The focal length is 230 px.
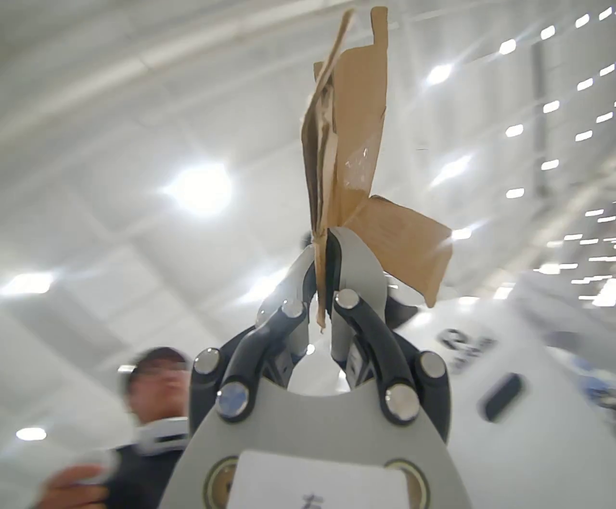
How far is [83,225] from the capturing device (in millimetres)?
3113

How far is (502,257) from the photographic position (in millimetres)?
5906

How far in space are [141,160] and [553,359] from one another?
4.253m

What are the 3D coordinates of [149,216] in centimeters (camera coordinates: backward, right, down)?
(-342.2, -253.8, -35.4)

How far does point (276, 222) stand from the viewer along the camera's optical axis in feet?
13.701

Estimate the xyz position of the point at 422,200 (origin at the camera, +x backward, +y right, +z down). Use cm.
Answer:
(-479.9, 222.7, -80.9)

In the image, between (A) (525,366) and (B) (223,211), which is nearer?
(A) (525,366)

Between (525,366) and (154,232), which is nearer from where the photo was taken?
(525,366)

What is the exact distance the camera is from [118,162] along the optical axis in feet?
10.160

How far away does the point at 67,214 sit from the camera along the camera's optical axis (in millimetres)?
3007

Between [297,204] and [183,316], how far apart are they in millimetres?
2904

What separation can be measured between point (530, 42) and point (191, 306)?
8.274 m

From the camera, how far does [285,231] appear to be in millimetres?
4298

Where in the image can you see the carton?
(351, 139)

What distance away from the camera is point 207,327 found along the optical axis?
424.9 cm

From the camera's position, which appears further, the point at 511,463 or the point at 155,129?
the point at 155,129

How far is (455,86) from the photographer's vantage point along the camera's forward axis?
4.195m

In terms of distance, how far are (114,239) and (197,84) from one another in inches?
102.65
